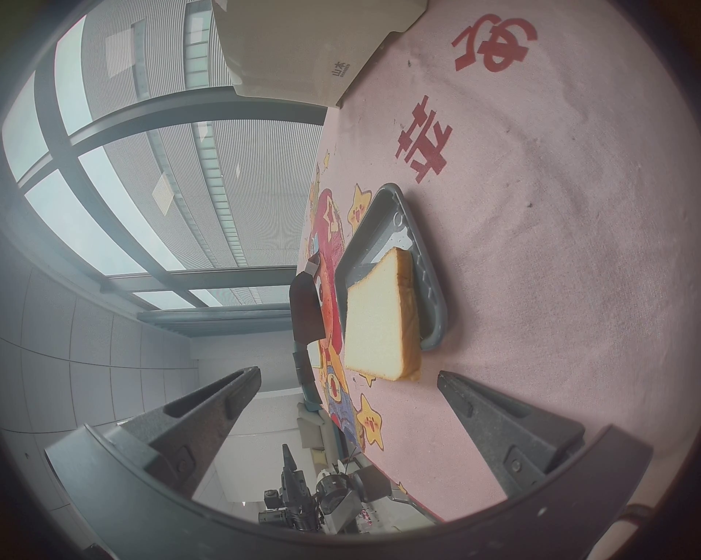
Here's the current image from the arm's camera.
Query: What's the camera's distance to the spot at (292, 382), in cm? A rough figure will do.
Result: 344 cm.
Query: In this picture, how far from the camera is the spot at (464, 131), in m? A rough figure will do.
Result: 0.07 m.
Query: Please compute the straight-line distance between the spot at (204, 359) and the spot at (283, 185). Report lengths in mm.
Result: 3933 mm.
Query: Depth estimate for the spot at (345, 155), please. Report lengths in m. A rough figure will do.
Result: 0.21 m.
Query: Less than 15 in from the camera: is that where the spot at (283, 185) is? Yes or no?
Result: No.
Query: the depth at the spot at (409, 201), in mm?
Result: 112 mm.
